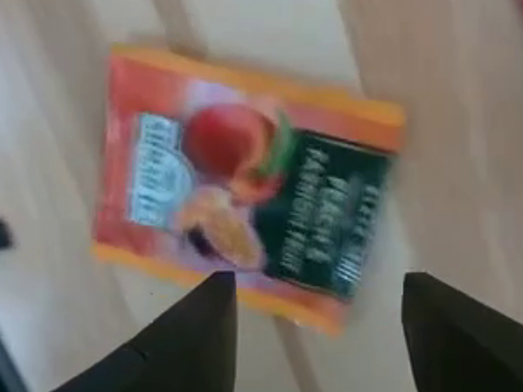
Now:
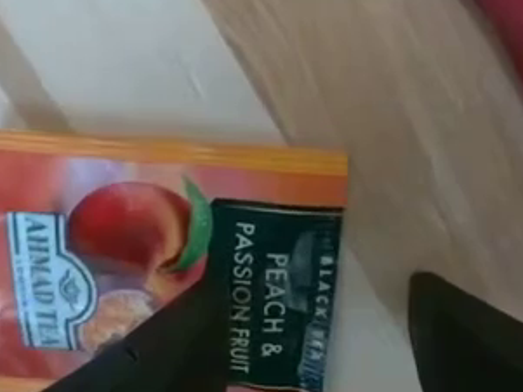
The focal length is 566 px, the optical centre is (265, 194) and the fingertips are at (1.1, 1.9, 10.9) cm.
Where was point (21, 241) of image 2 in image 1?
[142, 136]
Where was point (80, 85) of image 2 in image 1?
[220, 25]
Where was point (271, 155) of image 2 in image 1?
[349, 102]
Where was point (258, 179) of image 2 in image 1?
[334, 118]
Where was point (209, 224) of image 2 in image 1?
[288, 146]
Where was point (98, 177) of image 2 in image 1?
[214, 97]
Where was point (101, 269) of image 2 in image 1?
[199, 168]
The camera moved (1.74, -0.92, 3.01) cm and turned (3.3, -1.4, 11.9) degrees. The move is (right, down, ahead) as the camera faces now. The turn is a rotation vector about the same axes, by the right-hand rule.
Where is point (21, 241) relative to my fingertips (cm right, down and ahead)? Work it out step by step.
Same point in image 1: (142, 136)
Lens distortion: small
Without the rotation = (142, 136) rotated by (-3.3, 1.4, -11.9) degrees = (151, 194)
Disparity in x = 151 - 21 = 130 px
Pixels from centre = 151 - 265 = -114 px
Depth = (focal length · move right - pixels from centre · move ahead) / disparity = (566 · 1.74 - (-114) · 3.01) / 130 = (984.84 - (-343.14)) / 130 = 1327.98 / 130 = 10.2 cm
Right of the camera = (x - centre x) · depth / focal length = (21 - 265) · 10.2 / 566 = -4.4 cm
Down from the camera = (y - centre y) · depth / focal length = (241 - 194) · 10.2 / 566 = 0.8 cm
From the fingertips = (right, down, depth) - fingertips = (-4.4, 0.8, 10.2) - (1.1, 1.9, 10.9) = (-5.5, -1.1, -0.7) cm
Would closing now pinch that exact spot? no
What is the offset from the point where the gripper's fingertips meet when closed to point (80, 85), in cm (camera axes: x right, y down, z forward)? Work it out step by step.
Same point in image 1: (220, 25)
Lens distortion: small
Without the rotation = (220, 25) rotated by (-3.3, 1.4, -11.9) degrees = (204, 71)
Disparity in x = 204 - 80 = 124 px
Pixels from centre = 204 - 265 = -61 px
Depth = (focal length · move right - pixels from centre · move ahead) / disparity = (566 · 1.74 - (-61) · 3.01) / 124 = (984.84 - (-183.61)) / 124 = 1168.45 / 124 = 9.4 cm
Right of the camera = (x - centre x) · depth / focal length = (80 - 265) · 9.4 / 566 = -3.1 cm
Down from the camera = (y - centre y) · depth / focal length = (85 - 194) · 9.4 / 566 = -1.8 cm
From the fingertips = (right, down, depth) - fingertips = (-3.1, -1.8, 9.4) - (1.1, 1.9, 10.9) = (-4.2, -3.7, -1.5) cm
Would closing now pinch that exact spot? no
